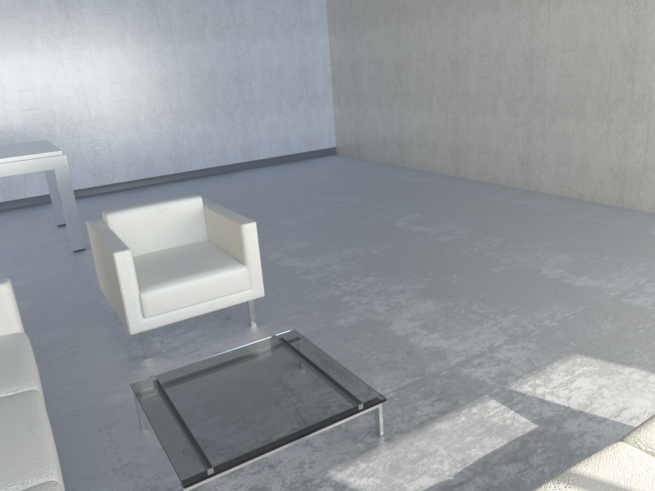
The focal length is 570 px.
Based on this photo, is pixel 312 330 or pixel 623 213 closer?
pixel 312 330

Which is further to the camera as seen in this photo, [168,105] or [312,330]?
[168,105]

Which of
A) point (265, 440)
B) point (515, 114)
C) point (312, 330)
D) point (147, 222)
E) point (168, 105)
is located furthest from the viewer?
point (168, 105)

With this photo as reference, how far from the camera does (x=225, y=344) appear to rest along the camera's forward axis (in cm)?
301

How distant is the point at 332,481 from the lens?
1.97m

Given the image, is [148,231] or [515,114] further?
[515,114]

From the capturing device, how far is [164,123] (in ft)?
23.9

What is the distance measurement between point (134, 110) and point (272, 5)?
2360mm

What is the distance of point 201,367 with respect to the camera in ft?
7.93

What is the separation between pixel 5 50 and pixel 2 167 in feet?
8.54

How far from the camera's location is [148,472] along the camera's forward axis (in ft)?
6.85

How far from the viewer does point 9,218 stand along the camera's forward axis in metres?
6.22

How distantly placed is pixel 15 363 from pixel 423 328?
1.90 meters

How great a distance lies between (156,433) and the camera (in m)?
2.00

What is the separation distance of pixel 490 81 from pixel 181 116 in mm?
3890

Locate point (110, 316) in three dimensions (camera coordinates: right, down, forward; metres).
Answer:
(-1.33, 0.44, 3.47)

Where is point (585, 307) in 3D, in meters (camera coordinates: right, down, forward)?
(1.42, 0.34, 3.11)

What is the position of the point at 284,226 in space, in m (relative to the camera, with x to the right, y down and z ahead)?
(-0.39, -0.18, 5.11)

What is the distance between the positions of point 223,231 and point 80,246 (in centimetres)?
214

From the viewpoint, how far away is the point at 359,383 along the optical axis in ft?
7.23

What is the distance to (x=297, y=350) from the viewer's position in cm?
249

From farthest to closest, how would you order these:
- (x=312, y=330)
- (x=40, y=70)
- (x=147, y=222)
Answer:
(x=40, y=70), (x=147, y=222), (x=312, y=330)

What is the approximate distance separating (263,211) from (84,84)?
291 cm
